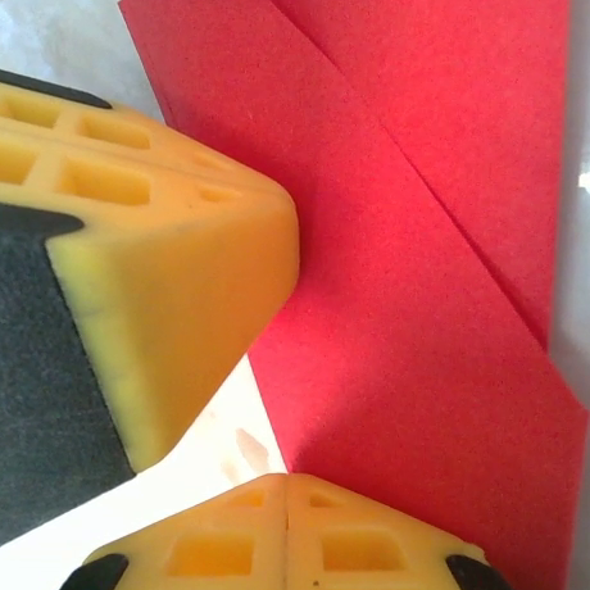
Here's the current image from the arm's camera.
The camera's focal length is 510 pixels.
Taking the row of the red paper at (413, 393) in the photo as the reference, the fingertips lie below it.
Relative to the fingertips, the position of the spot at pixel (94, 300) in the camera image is higher.
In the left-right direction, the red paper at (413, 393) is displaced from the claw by 17 mm right.
